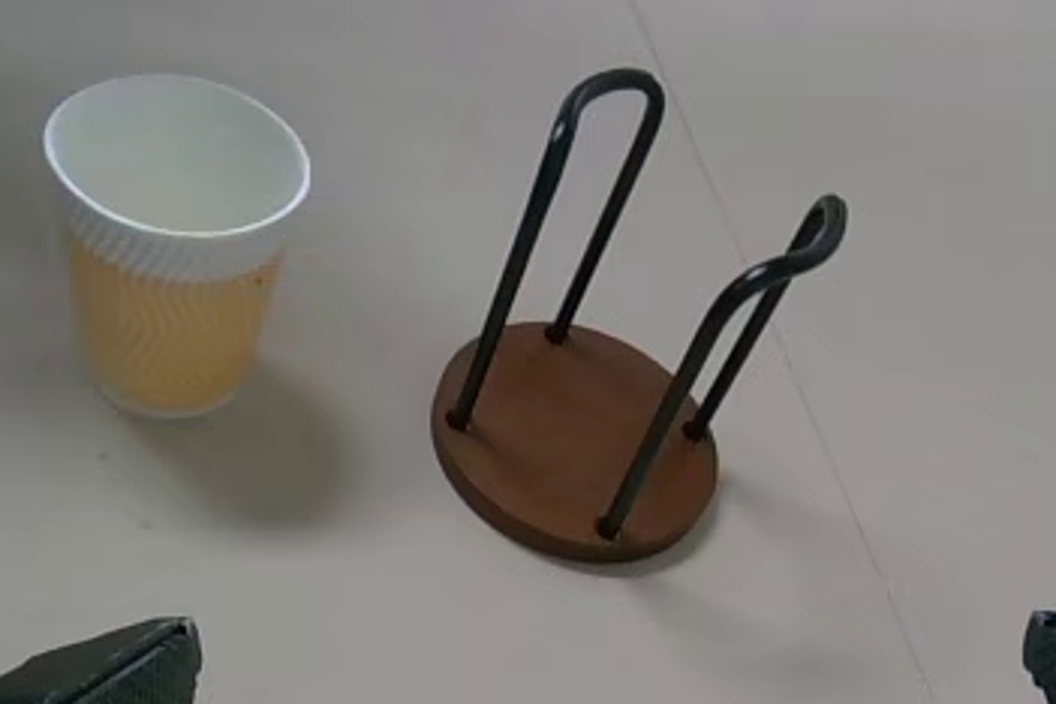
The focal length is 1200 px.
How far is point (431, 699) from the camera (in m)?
0.346
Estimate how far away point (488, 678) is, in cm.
35.6
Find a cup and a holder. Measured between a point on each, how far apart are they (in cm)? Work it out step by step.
Cup: pixel (179, 176), depth ≈ 36.5 cm
Holder: pixel (546, 467), depth ≈ 40.0 cm
Gap in the image plane ≈ 14.4 cm
Depth gap = 40.0 − 36.5 = 3.5 cm
Straight-line distance = √(gap in the image plane² + depth gap²) = √(14.4² + 3.5²) = 14.8 cm
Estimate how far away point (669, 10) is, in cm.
61.3
